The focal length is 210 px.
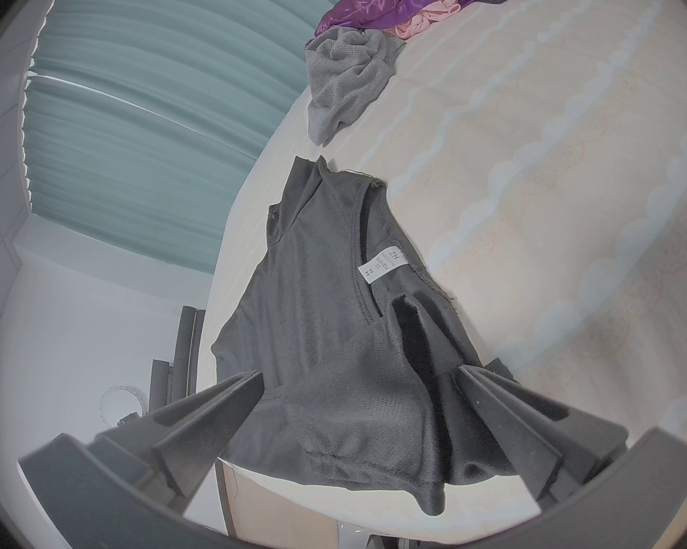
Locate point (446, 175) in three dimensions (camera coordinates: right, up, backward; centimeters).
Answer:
(7.5, 7.3, -13.7)

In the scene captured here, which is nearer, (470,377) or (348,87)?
(470,377)

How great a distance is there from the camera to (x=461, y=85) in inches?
5.43

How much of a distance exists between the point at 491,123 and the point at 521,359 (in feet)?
0.51

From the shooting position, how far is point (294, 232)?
0.982 ft

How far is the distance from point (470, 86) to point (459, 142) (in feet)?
0.24

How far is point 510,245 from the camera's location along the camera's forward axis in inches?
3.74

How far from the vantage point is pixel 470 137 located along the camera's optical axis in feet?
0.41

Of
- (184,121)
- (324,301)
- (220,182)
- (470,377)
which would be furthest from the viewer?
(220,182)

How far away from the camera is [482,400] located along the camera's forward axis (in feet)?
0.22

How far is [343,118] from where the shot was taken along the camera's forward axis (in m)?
0.27

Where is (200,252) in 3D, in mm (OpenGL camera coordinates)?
(-1640, 240, -2181)

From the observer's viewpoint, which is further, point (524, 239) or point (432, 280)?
point (432, 280)

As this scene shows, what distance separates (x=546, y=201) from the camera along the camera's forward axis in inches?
3.18

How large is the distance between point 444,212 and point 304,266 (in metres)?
0.17

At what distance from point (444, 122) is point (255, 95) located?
5.139ft

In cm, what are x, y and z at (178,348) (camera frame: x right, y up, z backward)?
(-169.1, -75.7, -179.8)

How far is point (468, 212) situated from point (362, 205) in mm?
93

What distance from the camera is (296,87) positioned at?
3.612 feet

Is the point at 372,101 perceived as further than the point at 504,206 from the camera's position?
Yes

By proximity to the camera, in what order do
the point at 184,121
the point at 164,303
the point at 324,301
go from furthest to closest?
1. the point at 164,303
2. the point at 184,121
3. the point at 324,301

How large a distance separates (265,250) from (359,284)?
29.1cm

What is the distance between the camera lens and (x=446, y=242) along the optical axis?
0.422 ft
